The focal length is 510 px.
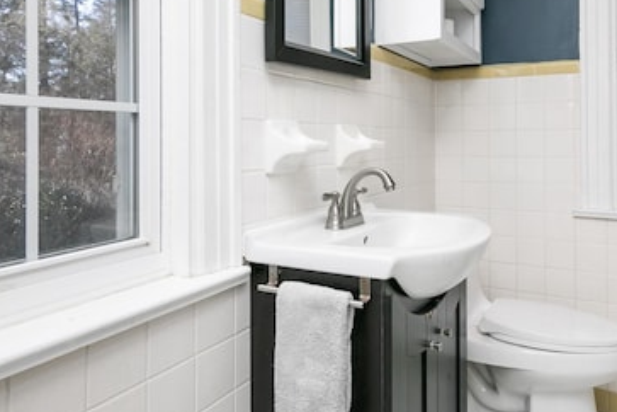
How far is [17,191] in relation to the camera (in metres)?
0.85

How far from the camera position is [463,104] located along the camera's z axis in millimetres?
2267

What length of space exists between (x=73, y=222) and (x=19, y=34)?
0.32 m

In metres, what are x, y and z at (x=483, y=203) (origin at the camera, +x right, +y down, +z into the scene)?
(0.80, -0.01, 2.26)

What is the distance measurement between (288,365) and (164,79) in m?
0.63

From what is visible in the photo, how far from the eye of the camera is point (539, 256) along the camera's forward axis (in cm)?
215

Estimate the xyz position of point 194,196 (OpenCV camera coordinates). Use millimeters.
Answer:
(-228, -22, 1064)

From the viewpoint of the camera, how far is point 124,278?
99 centimetres

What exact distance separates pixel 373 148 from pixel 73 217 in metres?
0.84

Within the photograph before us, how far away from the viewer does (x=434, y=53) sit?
1881mm

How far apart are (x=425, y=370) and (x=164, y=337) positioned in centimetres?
61

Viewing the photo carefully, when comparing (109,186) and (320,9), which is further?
(320,9)

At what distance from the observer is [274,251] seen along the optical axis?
113 cm

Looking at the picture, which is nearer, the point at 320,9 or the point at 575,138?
the point at 320,9

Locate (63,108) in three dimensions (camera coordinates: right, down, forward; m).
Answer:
(-0.41, -0.17, 0.90)

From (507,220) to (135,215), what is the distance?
1690 mm

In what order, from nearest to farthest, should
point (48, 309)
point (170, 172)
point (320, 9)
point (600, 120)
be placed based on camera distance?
point (48, 309), point (170, 172), point (320, 9), point (600, 120)

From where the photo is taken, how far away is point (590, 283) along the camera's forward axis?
6.73ft

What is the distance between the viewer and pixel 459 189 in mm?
2312

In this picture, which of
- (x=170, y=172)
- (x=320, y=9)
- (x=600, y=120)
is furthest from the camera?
(x=600, y=120)

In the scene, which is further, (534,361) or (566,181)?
(566,181)

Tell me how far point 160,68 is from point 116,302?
460 mm

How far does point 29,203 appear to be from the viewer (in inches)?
34.0
